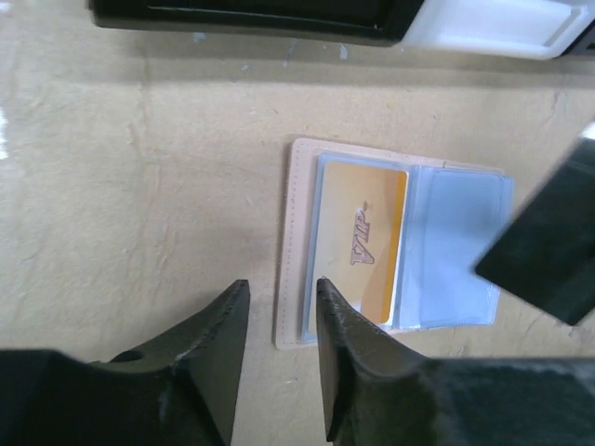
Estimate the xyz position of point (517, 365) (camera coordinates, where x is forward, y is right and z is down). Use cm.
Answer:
(3.3, 2.0, 1.3)

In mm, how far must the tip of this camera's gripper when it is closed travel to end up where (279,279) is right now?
29

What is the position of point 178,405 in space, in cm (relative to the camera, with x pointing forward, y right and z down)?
(6.3, -2.2, 3.2)

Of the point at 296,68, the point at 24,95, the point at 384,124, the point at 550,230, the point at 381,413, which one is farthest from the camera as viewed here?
the point at 384,124

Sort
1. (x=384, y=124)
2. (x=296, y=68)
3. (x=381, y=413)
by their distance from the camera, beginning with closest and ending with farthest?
(x=381, y=413)
(x=296, y=68)
(x=384, y=124)

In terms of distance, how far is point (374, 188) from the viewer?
19.6cm

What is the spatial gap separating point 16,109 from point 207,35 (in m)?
0.075

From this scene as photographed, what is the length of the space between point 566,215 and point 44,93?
0.667 ft

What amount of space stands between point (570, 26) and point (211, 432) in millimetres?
251

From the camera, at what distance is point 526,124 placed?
0.827 ft

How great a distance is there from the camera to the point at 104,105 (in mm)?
135

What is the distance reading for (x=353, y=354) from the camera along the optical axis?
7.3 centimetres

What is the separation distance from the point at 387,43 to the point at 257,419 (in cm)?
18.7

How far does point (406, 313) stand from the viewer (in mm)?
216

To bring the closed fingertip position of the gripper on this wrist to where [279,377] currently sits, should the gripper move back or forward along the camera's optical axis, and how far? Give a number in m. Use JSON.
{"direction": "forward", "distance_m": 0.035}

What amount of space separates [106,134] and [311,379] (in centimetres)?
15.2

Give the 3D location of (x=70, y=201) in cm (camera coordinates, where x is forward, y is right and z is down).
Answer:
(13.3, -8.6, -0.9)

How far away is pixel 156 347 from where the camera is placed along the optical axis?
78 millimetres

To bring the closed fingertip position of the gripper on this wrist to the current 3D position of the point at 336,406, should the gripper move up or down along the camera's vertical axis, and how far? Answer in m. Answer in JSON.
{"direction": "down", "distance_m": 0.020}

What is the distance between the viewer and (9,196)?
4.91 inches

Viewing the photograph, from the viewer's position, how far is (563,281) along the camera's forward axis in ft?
0.494

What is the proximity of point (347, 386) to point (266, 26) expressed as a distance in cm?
12.0

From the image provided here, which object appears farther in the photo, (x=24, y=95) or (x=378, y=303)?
(x=378, y=303)

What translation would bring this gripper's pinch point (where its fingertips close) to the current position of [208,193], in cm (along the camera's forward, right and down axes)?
(0.8, -3.2, -3.9)

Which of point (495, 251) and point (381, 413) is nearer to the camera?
point (381, 413)

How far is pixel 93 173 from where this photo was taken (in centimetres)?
13.6

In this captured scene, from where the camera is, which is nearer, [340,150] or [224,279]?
[224,279]
